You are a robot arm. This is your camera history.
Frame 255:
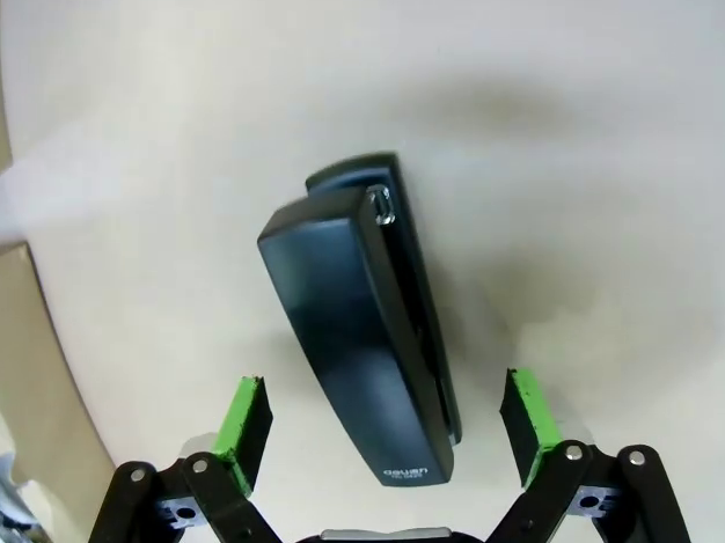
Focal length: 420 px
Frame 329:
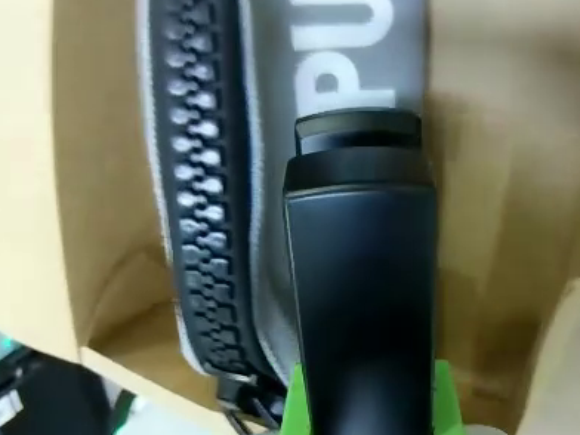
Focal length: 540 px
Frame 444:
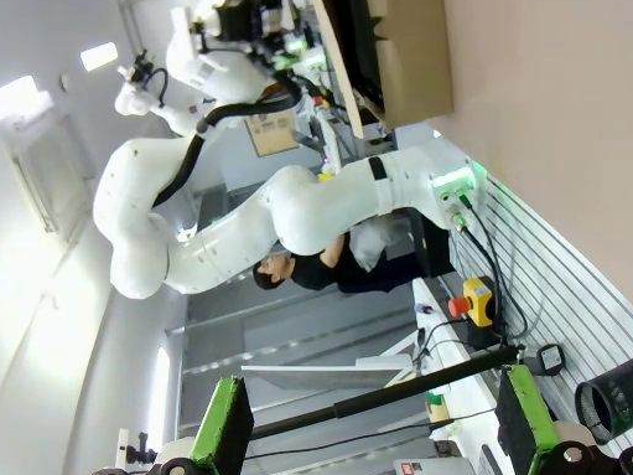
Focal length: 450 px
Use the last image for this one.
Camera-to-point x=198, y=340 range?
391.1 cm
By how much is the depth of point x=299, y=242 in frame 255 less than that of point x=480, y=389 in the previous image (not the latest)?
13.0 cm
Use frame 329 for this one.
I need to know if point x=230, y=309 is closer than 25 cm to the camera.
yep
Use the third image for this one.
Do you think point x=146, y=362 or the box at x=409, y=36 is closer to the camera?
the box at x=409, y=36
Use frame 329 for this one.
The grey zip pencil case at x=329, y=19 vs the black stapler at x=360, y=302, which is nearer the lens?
the black stapler
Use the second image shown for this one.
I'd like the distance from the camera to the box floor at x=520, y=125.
18.8 cm
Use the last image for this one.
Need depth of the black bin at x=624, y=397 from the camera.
38.4 cm
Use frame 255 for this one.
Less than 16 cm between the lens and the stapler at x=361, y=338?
yep
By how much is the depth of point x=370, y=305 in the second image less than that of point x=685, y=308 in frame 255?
2.6 cm
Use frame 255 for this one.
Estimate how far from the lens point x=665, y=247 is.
12.4 cm
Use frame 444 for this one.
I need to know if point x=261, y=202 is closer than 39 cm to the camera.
nope
